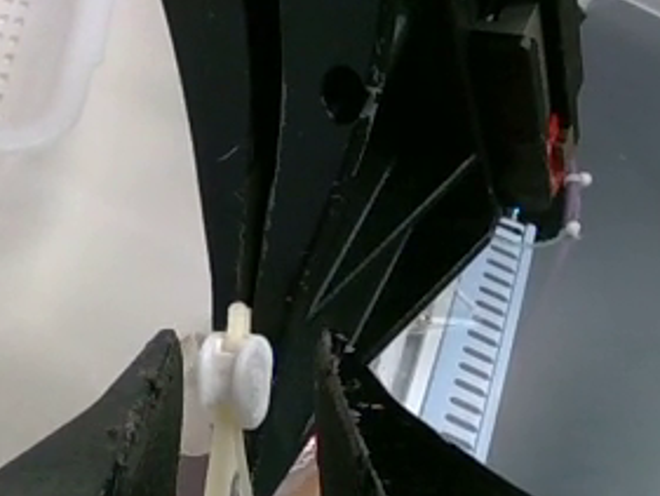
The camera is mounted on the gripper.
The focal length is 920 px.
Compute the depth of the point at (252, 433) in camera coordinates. 169 millimetres.
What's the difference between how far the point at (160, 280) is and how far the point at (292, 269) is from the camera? 311 millimetres.
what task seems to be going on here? gripping a small white part
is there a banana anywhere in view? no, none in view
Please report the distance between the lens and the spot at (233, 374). 158 millimetres.
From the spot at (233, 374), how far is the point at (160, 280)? 325 millimetres.
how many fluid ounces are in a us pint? 16 fluid ounces
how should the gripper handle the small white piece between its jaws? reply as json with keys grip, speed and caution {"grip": "light but steady", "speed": "slow", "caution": "don't squeeze hard or twist it, it could slip or bend"}
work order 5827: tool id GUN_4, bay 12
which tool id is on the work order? the tool id on the work order is GUN_4.
